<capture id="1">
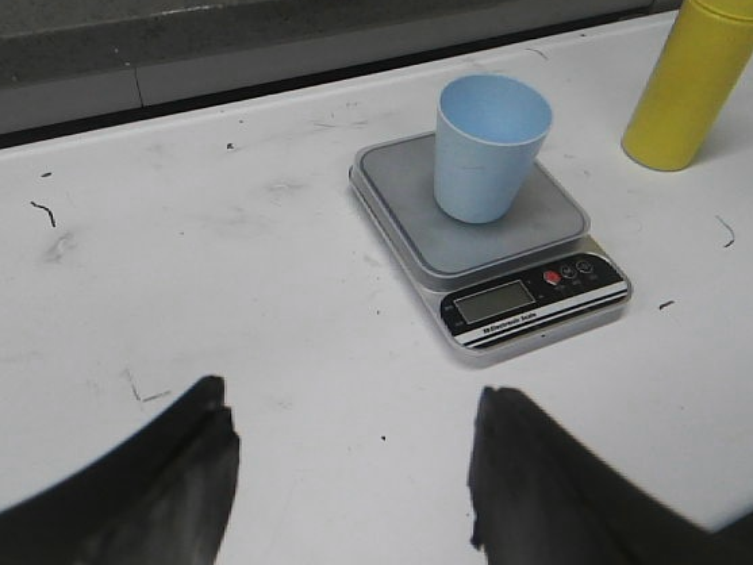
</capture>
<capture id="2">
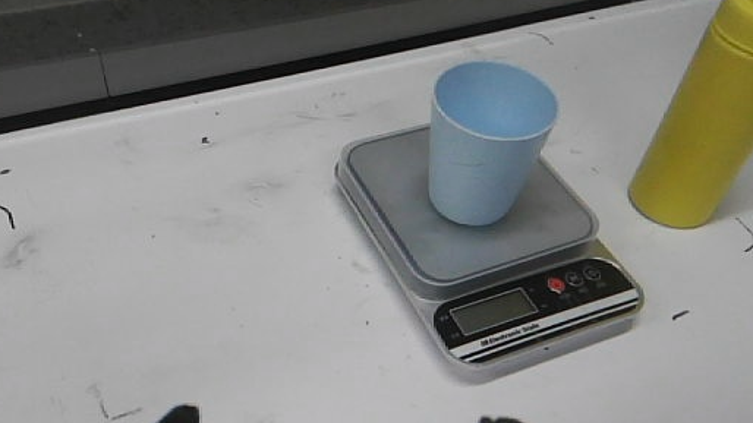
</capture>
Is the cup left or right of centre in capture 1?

right

